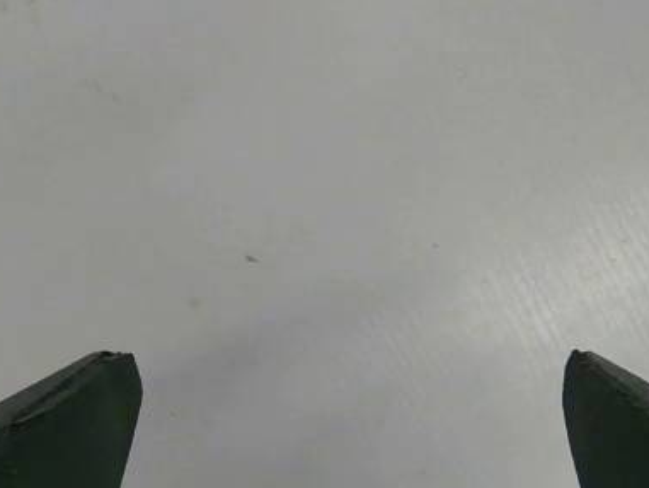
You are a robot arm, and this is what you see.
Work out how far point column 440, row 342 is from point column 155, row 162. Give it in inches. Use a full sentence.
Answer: Measured point to point, point column 440, row 342 and point column 155, row 162 are 6.8 in apart.
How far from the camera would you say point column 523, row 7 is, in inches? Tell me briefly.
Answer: The camera depth at point column 523, row 7 is 14.3 in.
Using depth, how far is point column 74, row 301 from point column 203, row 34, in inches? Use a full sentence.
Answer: The direct distance between point column 74, row 301 and point column 203, row 34 works out to 6.0 in.
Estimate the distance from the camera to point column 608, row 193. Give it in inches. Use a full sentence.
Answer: Point column 608, row 193 has a depth from the camera of 13.7 in.
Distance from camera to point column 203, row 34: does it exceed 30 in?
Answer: no
